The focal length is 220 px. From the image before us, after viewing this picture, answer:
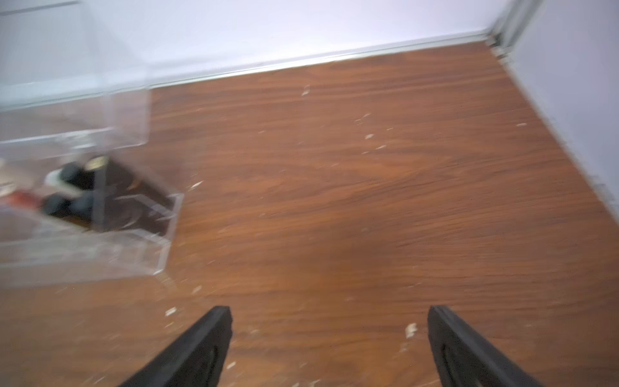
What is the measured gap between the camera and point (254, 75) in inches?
15.29

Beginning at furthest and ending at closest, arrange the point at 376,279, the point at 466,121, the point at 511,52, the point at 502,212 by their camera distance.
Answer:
the point at 511,52
the point at 466,121
the point at 502,212
the point at 376,279

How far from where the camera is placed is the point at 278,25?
34.8 centimetres

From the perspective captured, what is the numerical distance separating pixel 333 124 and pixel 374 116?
6.1 centimetres

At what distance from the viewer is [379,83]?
352 millimetres

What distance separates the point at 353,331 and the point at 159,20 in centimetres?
48.6

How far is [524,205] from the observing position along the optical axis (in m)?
0.238

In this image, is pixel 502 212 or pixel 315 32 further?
pixel 315 32

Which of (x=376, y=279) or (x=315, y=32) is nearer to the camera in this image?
(x=376, y=279)

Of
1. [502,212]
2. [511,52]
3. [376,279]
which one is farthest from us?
[511,52]

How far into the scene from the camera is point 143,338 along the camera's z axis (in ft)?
0.675

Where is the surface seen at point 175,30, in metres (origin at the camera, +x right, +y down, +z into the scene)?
(-0.234, -0.247, 0.350)

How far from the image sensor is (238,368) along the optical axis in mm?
190

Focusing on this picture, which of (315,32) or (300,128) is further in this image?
(315,32)

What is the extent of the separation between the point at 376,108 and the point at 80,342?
1.391 ft

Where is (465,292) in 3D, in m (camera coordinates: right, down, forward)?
(0.137, 0.087, 0.203)

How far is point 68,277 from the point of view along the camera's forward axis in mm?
242

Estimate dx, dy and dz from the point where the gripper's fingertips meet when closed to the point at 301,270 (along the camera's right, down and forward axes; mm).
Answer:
(-19, 24, 129)

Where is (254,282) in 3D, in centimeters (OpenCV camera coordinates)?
(-6.7, 8.6, 22.2)

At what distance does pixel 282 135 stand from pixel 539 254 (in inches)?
12.55

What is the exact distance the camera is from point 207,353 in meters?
0.079

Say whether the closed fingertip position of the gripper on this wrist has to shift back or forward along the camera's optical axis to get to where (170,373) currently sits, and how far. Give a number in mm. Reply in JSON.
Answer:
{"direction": "back", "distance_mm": 34}

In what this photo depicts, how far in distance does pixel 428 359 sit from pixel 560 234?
184mm

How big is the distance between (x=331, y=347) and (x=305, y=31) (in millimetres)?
411

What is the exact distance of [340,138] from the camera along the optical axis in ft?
0.995

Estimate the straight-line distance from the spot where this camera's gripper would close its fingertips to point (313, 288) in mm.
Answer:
126

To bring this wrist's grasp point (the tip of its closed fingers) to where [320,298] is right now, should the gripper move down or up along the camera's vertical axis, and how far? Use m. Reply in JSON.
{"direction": "down", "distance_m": 0.045}
